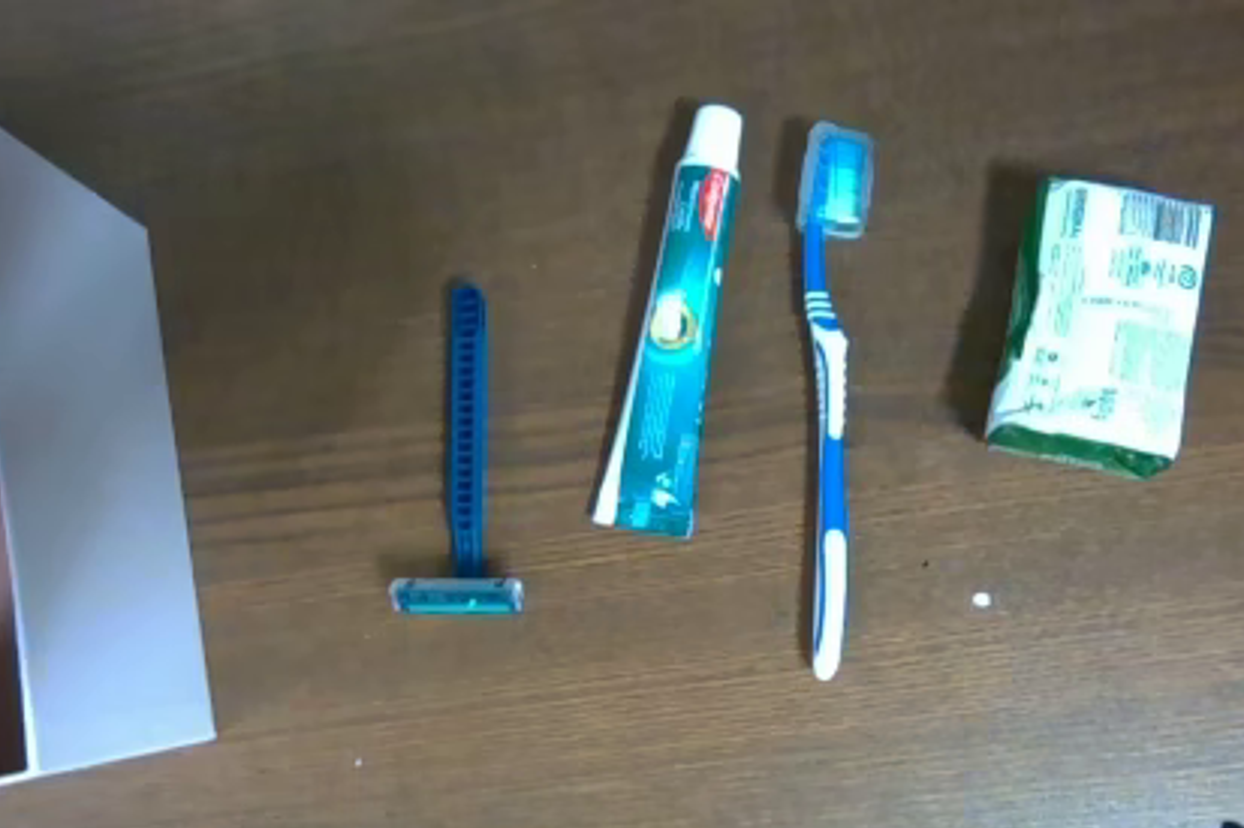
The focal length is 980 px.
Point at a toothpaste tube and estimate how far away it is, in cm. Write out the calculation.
Location: (646, 501)
Edge pixels: (642, 528), (710, 106)
Size in pixels = √((710 - 642)² + (528 - 106)²) = 427 px
Real size ≈ 14.6 cm
Depth = focal length · real size / size in pixels = 980 · 14.6 / 427 = 33.5 cm
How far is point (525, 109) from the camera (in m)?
0.359
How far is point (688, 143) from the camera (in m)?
0.336
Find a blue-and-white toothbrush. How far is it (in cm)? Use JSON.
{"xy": [838, 164], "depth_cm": 33.4}
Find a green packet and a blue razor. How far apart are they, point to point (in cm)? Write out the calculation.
Green packet: pixel (1085, 407), depth ≈ 30.3 cm
Blue razor: pixel (471, 597), depth ≈ 32.7 cm
Offset in the image plane ≈ 20.5 cm
Depth offset = 32.7 - 30.3 = 2.4 cm
Total distance = √(offset in the image plane² + depth offset²) = √(20.5² + 2.4²) = 20.6 cm
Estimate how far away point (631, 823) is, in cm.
33.2
